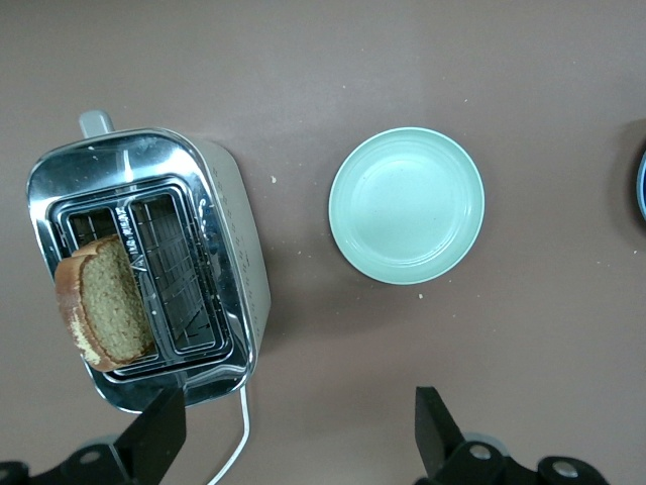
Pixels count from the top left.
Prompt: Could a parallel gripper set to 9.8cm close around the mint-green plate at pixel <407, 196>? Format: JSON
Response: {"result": false}

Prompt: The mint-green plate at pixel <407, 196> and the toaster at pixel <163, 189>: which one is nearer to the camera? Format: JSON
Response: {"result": "toaster"}

